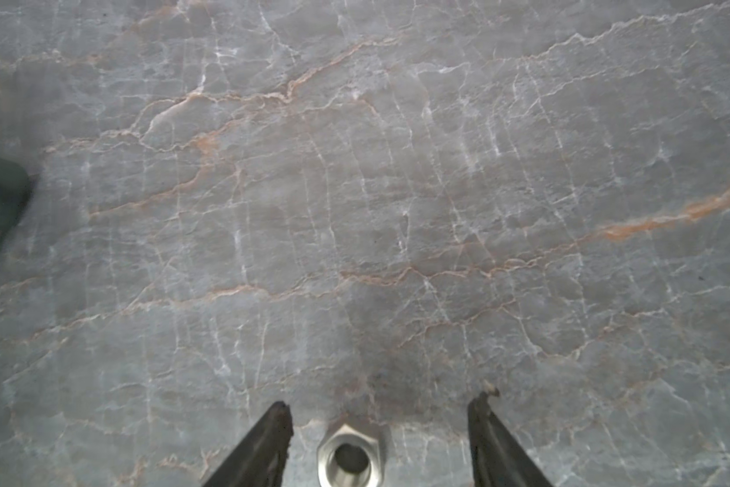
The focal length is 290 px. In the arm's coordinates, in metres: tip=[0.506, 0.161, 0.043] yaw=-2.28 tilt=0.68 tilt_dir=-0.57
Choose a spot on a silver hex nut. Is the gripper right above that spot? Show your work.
Silver hex nut: at (349, 464)
Going straight down, the gripper lands at: (381, 397)
Error right in the image: about -0.014 m
Error up in the image: about -0.024 m
Image right, in the arm's axes = (cos(yaw), sin(yaw)) = (cos(-2.28), sin(-2.28)) = (-0.651, -0.759)
Image up, in the arm's axes = (-sin(yaw), cos(yaw)) = (0.759, -0.651)
Move = error right * image right + error up * image up = -0.014 * (-0.651, -0.759) + (-0.024) * (0.759, -0.651) = (-0.009, 0.026) m
Goal = tip + move = (0.506, 0.161) + (-0.009, 0.026) = (0.497, 0.187) m
Length of the move = sqrt((-0.009)^2 + 0.026^2) = 0.028 m
Lined up (within 0.02 m)? 0.028 >= 0.02, so no
